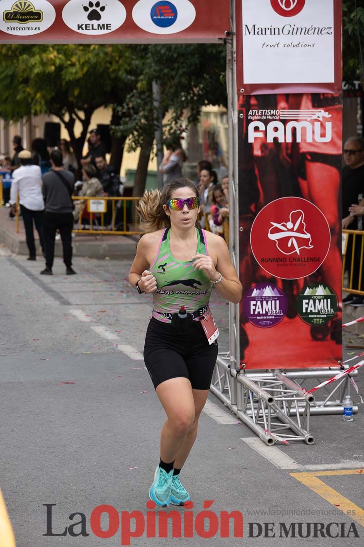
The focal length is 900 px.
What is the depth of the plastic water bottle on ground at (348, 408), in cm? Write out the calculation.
Edges: (348, 395), (348, 421)
Actual size ≈ 20.8 cm
Size in pixels = 421 - 395 = 26 px
Distance from the camera = focal length · actual size / size in pixels = 900 · 20.8 / 26 = 720.0 cm
